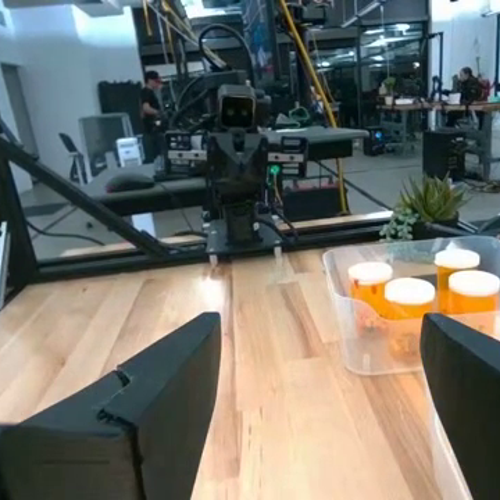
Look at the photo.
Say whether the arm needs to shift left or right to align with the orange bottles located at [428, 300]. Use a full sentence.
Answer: The side of the gripper that the orange bottles located at [428, 300] is on is the right.
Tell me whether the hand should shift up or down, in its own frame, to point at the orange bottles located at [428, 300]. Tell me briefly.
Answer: Shift down.
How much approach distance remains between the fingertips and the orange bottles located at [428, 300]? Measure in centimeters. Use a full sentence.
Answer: The along-axis distance from the fingertips to the orange bottles located at [428, 300] works out to 26.5 cm.
